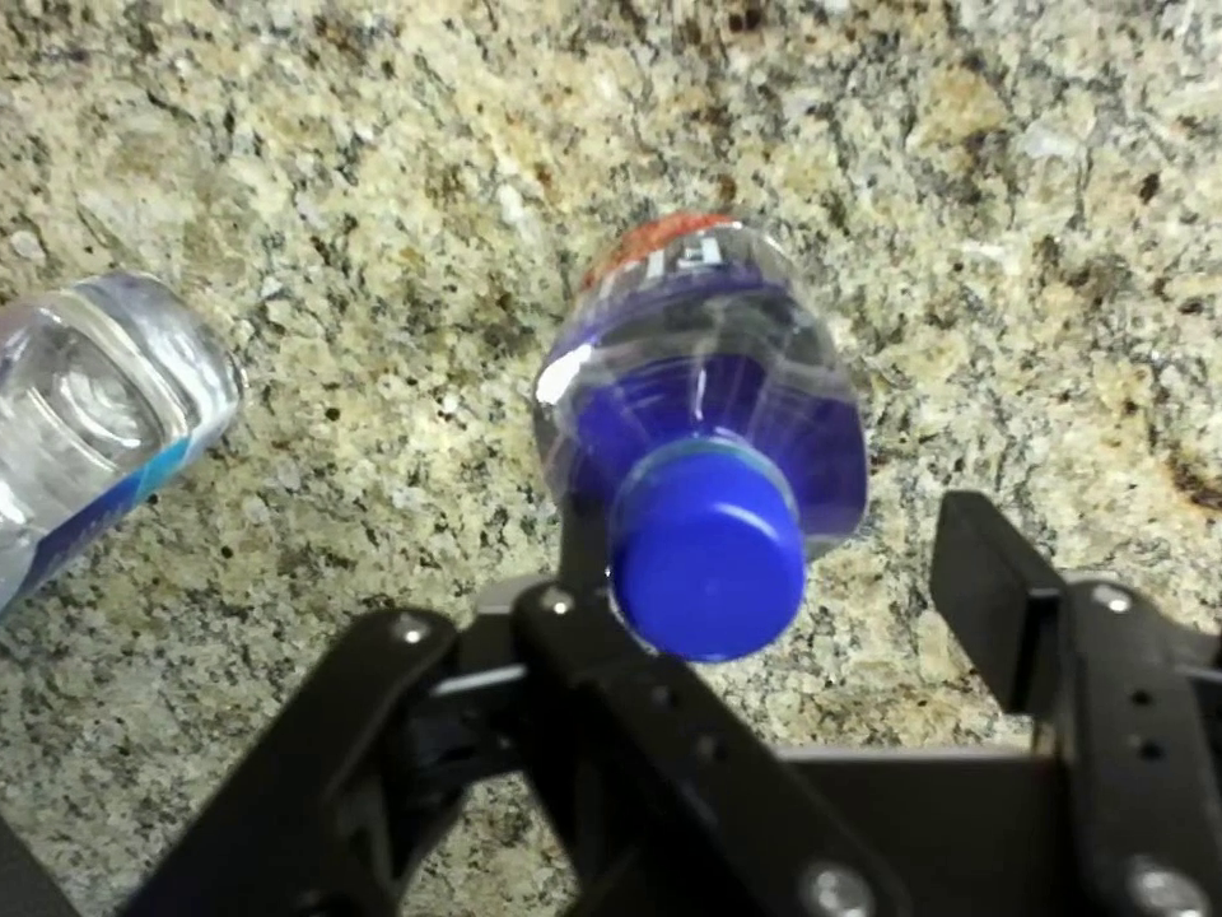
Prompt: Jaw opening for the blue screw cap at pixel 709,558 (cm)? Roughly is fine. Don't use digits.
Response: three centimetres

